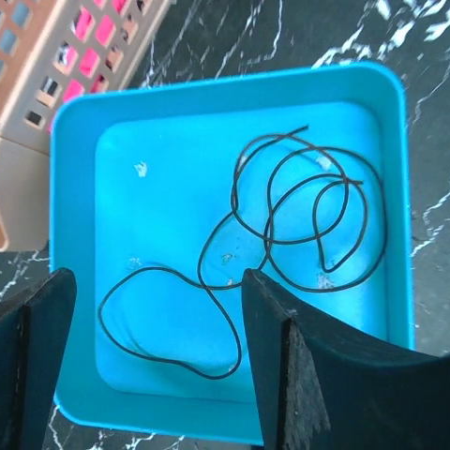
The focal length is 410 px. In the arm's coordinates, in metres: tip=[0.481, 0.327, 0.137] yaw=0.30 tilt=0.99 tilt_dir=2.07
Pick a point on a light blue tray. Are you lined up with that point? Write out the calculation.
Light blue tray: pixel (147, 144)
Spot straight below the gripper: (214, 272)
Gap right in the picture ≈ -0.044 m
Gap up in the picture ≈ 0.086 m
Picture right, in the arm's axes = (cos(yaw), sin(yaw)) = (cos(0.30), sin(0.30)) = (0.955, 0.296)
Picture up, in the arm's axes = (-sin(yaw), cos(yaw)) = (-0.296, 0.955)
Move = gap right · picture right + gap up · picture up = -0.044 · (0.955, 0.296) + 0.086 · (-0.296, 0.955) = (-0.067, 0.069) m
Target = tip + move = (0.481, 0.327) + (-0.067, 0.069) = (0.414, 0.396) m
Length of the move = √((-0.067)² + 0.069²) = 0.096 m
Lined up (within 0.02 m)? 0.096 ≥ 0.02, so no
